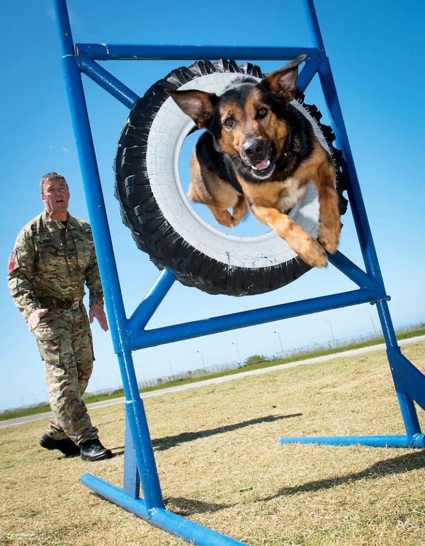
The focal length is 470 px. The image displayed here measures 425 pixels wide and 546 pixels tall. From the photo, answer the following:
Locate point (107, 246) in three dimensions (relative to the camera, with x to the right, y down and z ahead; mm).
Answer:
(-480, -123, 2166)

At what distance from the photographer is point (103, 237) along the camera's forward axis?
2.17m

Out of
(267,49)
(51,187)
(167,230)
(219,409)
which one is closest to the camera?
(167,230)

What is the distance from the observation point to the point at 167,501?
7.41 feet

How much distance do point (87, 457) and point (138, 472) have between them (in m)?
2.02

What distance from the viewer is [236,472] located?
256 cm

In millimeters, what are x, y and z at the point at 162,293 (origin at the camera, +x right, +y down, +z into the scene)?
(-235, 98, 2242)

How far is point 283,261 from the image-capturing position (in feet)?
7.51

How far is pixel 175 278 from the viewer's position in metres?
2.26

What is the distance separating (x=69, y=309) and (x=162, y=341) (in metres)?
2.40

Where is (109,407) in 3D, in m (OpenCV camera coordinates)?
(-2.02, 2.64, 9.26)

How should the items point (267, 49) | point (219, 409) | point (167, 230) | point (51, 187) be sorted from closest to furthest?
point (167, 230), point (267, 49), point (51, 187), point (219, 409)

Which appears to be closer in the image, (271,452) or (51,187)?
(271,452)

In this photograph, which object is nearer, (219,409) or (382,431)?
(382,431)

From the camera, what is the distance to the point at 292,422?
148 inches

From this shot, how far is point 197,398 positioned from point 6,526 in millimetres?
5006

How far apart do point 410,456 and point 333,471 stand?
1.23 ft

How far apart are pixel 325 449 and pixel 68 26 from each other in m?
2.61

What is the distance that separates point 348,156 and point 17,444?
17.9 ft

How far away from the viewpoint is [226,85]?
2293 mm

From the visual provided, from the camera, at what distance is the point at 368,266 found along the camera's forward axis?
2.68 metres

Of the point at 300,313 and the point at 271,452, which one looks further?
the point at 271,452

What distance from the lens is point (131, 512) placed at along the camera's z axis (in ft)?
7.17
